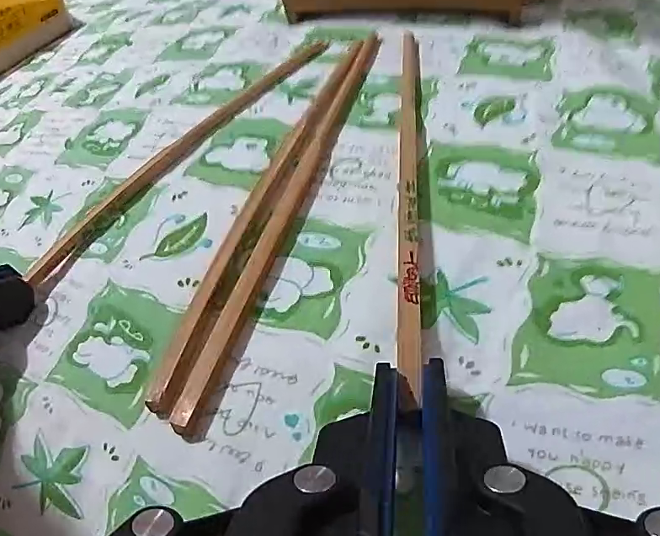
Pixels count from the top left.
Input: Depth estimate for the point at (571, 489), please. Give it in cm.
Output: That's 10.3cm.
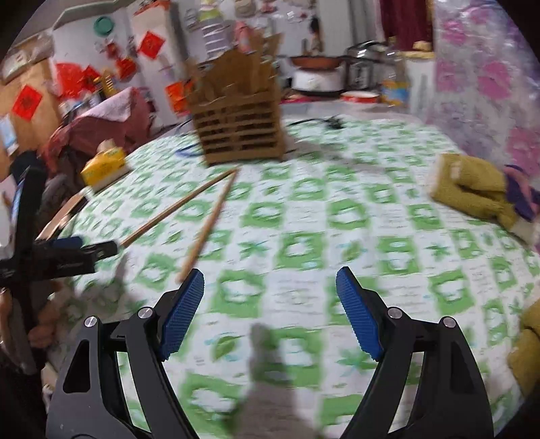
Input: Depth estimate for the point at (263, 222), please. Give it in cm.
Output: That's 21.9cm.
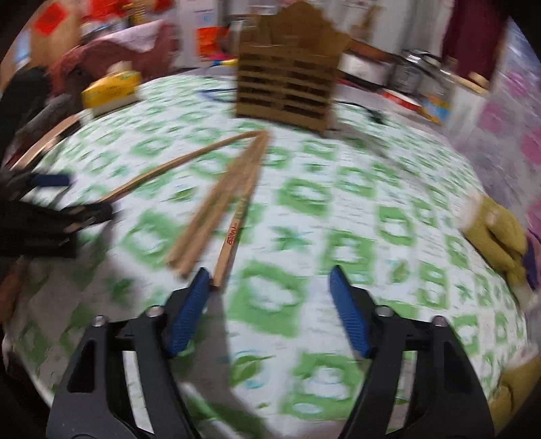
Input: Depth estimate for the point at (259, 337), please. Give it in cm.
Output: That's 10.3cm.
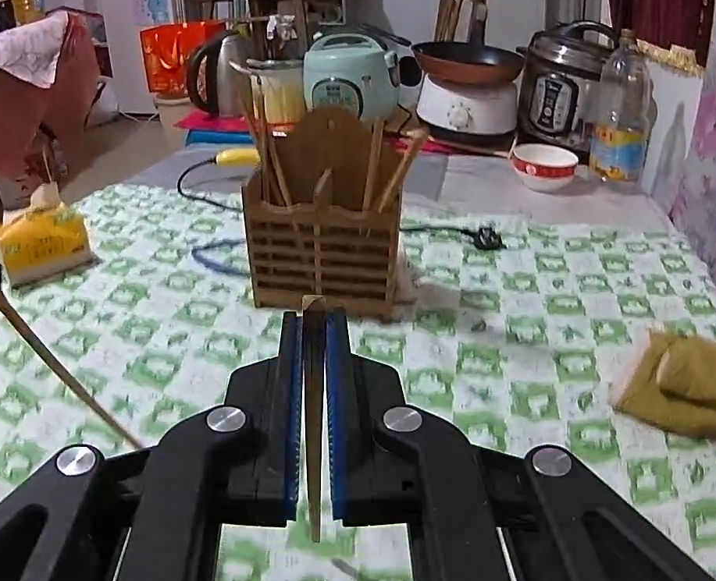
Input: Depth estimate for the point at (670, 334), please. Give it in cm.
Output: That's 36.4cm.
